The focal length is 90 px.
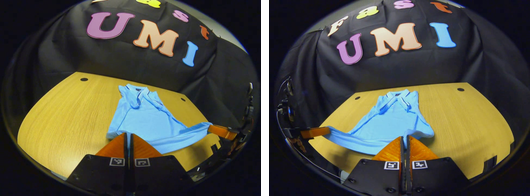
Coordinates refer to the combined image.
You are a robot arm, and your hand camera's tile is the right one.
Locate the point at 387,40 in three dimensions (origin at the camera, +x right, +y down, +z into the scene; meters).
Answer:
(-0.096, -0.490, 0.514)

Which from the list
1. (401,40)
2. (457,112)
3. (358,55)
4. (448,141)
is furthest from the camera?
(358,55)

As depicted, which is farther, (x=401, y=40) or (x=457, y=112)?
(x=401, y=40)

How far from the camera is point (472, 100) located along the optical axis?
37.6 centimetres

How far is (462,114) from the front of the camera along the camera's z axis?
31.8cm

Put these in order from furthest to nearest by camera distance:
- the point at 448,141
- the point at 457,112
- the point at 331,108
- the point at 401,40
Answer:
the point at 331,108, the point at 401,40, the point at 457,112, the point at 448,141

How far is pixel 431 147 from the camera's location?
23.0 centimetres

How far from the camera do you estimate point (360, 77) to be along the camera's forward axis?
2.321 feet

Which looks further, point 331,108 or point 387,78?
point 331,108

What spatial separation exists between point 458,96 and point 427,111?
0.25 metres

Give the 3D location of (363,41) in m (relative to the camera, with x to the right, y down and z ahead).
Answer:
(-0.302, -0.511, 0.512)

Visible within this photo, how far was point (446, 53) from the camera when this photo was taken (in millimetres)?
518

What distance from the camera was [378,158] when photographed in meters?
0.07

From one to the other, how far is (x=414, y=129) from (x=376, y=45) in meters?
0.68

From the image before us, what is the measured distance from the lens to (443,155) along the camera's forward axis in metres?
0.19

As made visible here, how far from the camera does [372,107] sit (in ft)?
1.74

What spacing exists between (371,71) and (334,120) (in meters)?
0.52

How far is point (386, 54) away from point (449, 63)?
19.89 inches

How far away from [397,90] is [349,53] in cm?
55.9

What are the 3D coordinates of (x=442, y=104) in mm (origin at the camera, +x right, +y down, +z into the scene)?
(226, 41, 420)

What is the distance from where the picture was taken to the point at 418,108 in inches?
16.64

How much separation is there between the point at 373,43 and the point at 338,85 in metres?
0.55
